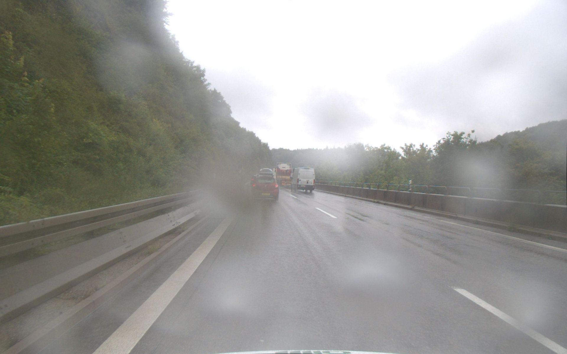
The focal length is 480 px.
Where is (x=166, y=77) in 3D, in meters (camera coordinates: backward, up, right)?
(-42.88, 8.30, -10.91)

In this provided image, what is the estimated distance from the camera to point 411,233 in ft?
88.8

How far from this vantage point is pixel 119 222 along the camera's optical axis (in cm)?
829

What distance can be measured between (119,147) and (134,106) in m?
8.73

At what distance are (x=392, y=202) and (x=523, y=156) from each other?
10511 mm

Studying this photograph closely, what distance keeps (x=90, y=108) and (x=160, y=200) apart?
1101 cm

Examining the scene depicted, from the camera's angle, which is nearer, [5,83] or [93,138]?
[5,83]

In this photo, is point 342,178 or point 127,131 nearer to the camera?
point 127,131

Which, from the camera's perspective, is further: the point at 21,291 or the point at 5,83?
the point at 5,83

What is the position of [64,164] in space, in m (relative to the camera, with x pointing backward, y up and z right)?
(-13.53, 0.26, -6.34)

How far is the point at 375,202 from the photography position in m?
31.0

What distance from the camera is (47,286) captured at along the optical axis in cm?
558

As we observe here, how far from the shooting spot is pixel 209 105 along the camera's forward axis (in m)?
73.3

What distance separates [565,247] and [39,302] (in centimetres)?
1117

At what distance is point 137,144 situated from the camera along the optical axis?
70.9 feet

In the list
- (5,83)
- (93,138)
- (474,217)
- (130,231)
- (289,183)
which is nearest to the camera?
(130,231)

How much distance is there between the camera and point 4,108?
1199 cm

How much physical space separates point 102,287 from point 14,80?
10.2 metres

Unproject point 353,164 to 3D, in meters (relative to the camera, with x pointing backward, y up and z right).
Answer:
(-63.77, 1.29, 8.72)

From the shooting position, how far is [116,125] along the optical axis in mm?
22018

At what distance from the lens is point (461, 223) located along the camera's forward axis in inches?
671

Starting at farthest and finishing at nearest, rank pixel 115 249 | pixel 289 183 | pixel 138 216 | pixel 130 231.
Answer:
pixel 289 183 → pixel 138 216 → pixel 130 231 → pixel 115 249

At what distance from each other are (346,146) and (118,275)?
59.3 m
